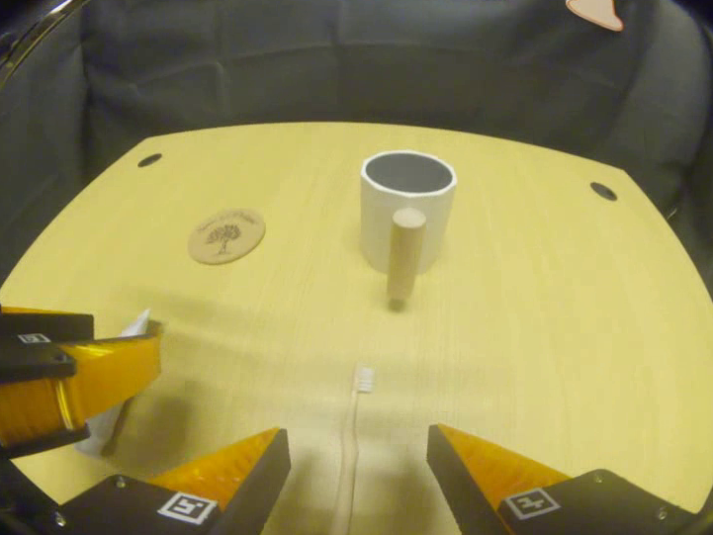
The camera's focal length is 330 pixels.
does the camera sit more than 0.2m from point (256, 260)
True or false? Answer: True.
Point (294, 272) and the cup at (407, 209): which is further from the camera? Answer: Point (294, 272).
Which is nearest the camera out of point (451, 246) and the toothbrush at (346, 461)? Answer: The toothbrush at (346, 461).
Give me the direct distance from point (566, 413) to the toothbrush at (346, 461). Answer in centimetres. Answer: 17.9cm.
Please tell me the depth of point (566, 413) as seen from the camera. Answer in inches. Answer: 7.4in.
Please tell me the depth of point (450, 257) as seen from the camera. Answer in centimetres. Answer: 30.7cm.
